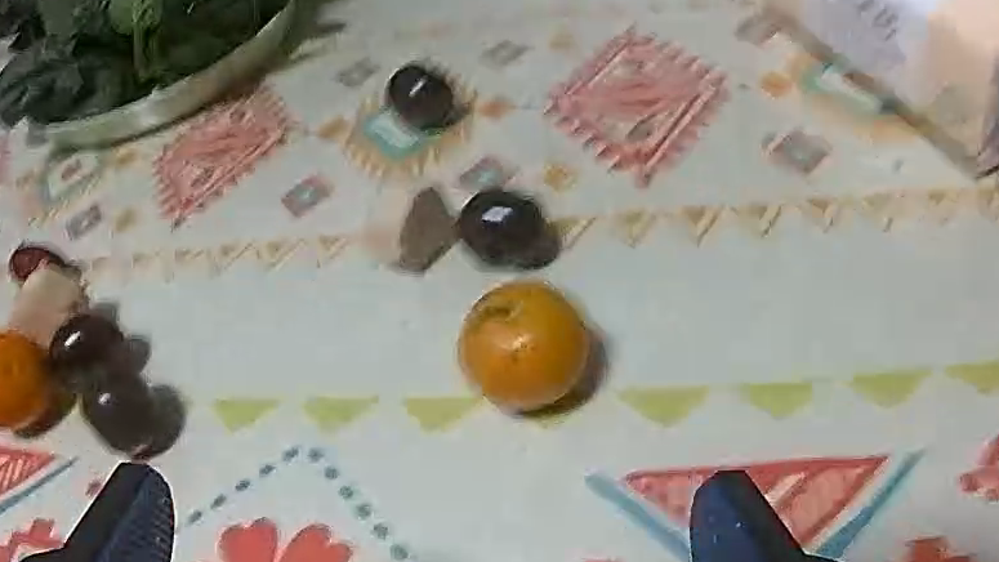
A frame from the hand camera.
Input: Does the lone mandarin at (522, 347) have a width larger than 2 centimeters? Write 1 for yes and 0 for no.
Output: 1
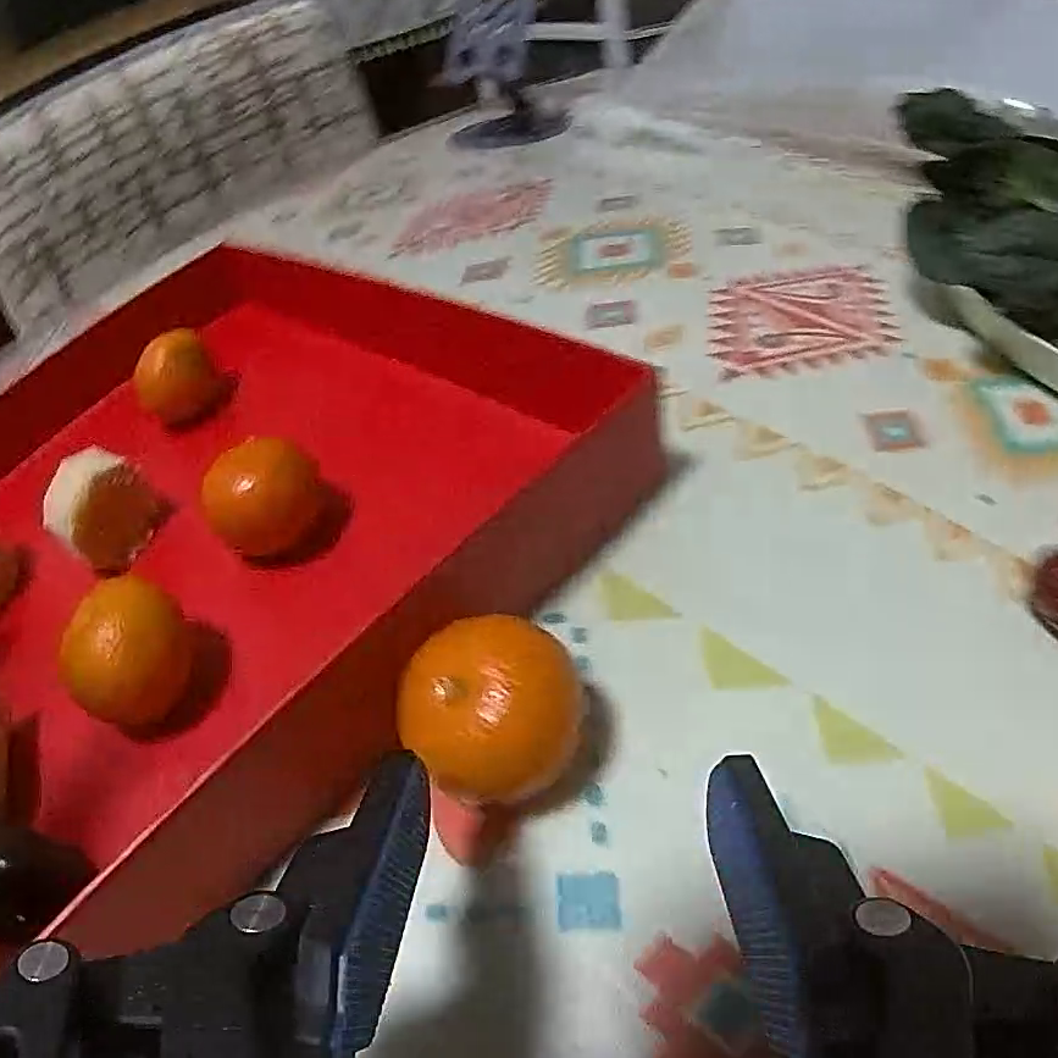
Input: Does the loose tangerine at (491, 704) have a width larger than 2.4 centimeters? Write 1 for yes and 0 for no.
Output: 1
